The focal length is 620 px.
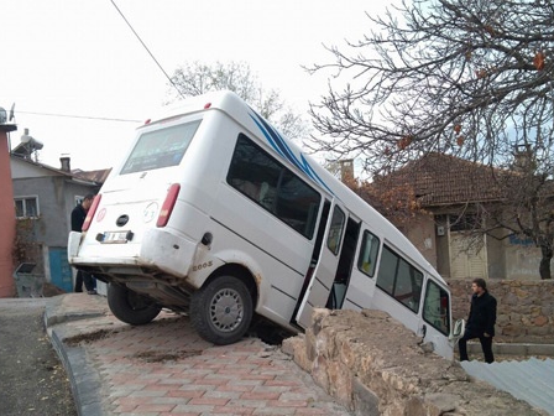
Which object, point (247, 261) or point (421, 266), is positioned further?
point (421, 266)

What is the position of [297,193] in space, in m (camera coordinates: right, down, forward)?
(0.24, -0.17, 7.20)

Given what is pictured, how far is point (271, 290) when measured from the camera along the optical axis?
681 centimetres

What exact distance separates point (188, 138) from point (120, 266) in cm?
150

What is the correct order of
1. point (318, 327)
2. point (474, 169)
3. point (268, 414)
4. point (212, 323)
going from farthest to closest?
point (474, 169) > point (212, 323) > point (318, 327) > point (268, 414)

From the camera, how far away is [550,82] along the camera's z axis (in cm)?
638

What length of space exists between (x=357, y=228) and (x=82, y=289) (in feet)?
22.1

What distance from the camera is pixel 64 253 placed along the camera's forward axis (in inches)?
1189

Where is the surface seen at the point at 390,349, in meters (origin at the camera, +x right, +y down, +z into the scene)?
(0.75, 0.94, 4.10)

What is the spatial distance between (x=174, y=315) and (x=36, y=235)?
73.9 feet

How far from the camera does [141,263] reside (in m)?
5.67

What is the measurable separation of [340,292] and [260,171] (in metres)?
2.13

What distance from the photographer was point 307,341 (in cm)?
544

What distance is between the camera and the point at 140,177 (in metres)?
6.59

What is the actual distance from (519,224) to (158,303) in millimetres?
9956

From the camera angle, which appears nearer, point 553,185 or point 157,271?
point 157,271

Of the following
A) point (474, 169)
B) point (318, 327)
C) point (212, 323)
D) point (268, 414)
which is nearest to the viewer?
point (268, 414)

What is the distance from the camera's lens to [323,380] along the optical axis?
4.89 meters

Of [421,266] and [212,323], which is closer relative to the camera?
[212,323]

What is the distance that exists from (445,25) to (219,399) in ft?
15.3

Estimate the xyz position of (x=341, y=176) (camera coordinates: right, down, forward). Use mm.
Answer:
(1334, -648, 12712)

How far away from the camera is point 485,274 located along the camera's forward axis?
25.3 m

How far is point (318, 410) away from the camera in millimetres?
4340
